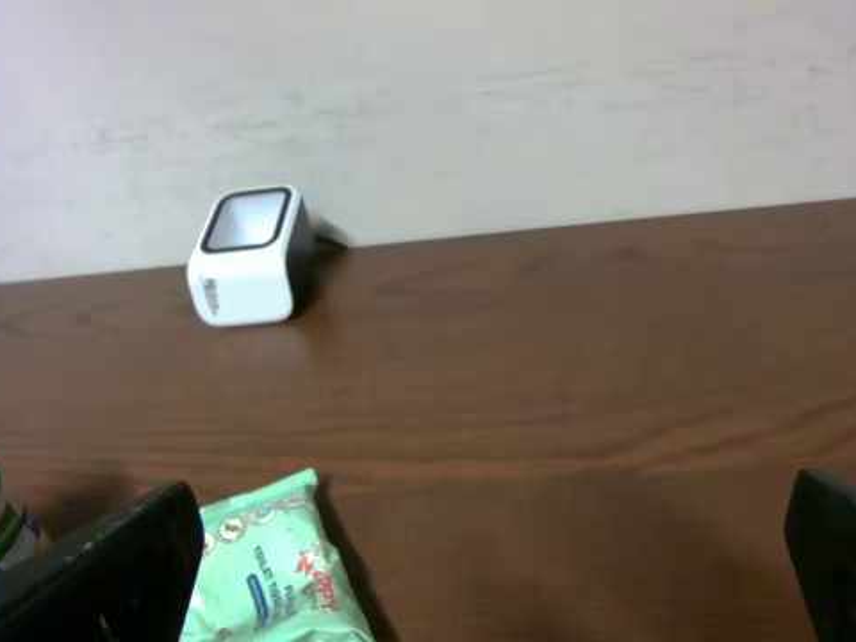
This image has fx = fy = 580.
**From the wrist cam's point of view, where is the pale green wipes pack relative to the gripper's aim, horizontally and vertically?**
Left by 3.5 inches, down by 5.4 inches.

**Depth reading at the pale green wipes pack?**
9.5 inches.

